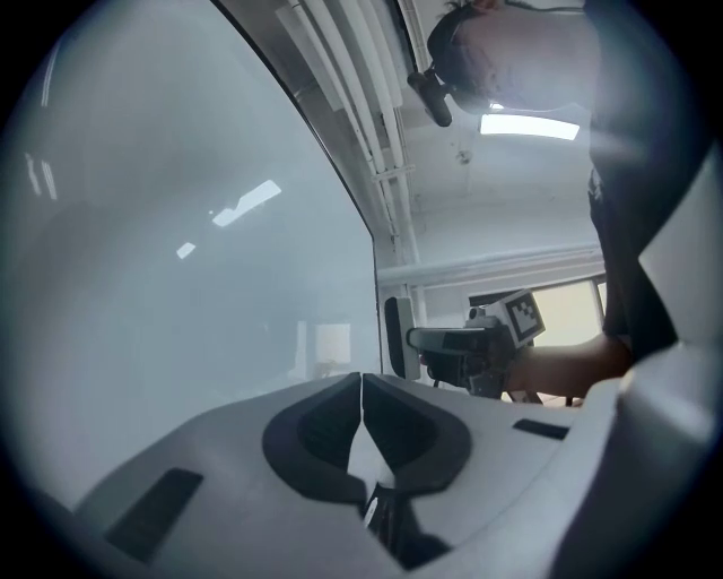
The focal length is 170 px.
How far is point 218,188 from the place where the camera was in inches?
4.28

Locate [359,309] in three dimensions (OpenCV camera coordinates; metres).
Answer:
(-0.006, 0.049, 0.424)

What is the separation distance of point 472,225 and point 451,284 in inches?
37.63

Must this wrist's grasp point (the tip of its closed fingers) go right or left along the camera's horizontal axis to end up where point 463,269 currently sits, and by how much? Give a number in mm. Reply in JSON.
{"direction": "right", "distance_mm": 1155}

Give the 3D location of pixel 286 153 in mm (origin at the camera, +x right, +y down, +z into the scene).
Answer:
(-115, -207, 205)

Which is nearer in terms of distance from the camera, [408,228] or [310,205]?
[310,205]

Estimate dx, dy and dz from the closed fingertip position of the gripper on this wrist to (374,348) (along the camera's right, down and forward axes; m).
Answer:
(0.030, 0.131, 0.401)

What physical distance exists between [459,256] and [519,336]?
2.273 meters

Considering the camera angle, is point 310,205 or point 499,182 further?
point 499,182

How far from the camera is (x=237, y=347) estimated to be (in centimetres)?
11.5

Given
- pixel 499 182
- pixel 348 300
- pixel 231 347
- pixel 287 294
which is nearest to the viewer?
pixel 231 347

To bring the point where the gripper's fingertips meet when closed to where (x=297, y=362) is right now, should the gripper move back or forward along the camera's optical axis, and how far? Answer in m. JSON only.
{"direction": "forward", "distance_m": 0.070}

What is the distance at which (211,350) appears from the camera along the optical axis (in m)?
0.094

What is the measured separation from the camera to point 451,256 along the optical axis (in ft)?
6.927

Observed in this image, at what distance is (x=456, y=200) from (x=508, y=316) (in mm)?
2911

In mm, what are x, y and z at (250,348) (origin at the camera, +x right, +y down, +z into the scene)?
(-96, 51, 126)

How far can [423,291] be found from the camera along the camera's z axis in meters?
2.148

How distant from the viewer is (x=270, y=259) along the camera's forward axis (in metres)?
0.166

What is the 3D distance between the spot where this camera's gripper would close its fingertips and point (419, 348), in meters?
0.113

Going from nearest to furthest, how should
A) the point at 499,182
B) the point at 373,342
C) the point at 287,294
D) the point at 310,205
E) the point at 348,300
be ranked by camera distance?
the point at 287,294 → the point at 310,205 → the point at 348,300 → the point at 373,342 → the point at 499,182

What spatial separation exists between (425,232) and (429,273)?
0.780 m

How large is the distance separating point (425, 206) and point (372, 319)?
253.1cm

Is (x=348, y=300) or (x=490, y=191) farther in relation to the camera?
(x=490, y=191)

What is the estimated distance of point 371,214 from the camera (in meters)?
2.405

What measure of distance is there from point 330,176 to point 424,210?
8.172ft

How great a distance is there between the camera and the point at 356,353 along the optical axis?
0.360 metres

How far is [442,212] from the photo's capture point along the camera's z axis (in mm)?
2349
